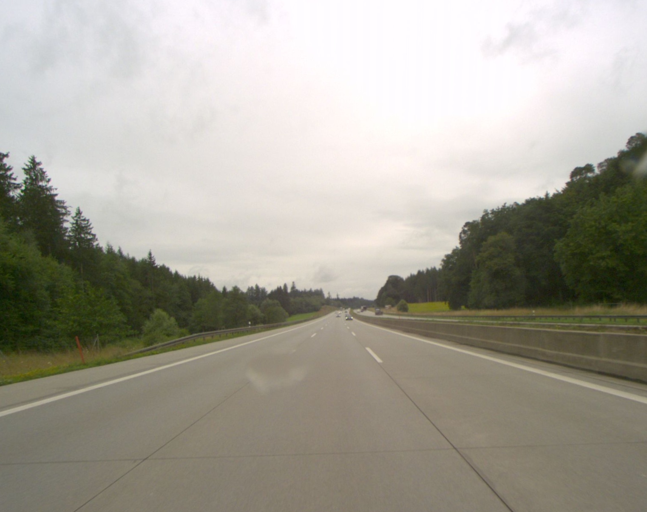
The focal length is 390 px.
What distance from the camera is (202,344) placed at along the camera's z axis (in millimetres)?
24875

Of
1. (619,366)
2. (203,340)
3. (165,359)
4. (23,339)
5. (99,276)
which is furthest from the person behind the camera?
(99,276)

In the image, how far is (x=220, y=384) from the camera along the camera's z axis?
970 centimetres

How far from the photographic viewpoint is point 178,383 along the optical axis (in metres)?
10.4

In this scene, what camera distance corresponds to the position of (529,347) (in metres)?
12.3

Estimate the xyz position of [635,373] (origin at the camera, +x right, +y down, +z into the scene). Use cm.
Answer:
(663, 249, 766)

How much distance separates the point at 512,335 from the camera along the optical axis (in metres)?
13.7

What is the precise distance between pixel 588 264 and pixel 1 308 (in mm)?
60201

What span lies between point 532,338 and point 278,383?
27.8 ft

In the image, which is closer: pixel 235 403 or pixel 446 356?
pixel 235 403

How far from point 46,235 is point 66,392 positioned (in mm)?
68688

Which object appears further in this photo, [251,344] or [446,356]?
[251,344]

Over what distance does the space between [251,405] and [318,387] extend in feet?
7.07

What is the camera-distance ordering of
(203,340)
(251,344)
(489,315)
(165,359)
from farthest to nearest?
(489,315) → (203,340) → (251,344) → (165,359)

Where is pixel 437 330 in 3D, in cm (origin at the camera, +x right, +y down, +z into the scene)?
(742, 490, 2426)

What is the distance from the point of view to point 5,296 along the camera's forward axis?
34678 mm

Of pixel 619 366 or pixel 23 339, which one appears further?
pixel 23 339

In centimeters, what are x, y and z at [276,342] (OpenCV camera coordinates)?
(-311, 594, 2566)

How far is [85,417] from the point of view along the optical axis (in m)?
6.83

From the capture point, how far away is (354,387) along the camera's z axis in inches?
341

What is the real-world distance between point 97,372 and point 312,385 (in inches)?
354

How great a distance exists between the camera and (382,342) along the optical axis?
21623 mm

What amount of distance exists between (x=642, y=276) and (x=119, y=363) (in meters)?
54.7
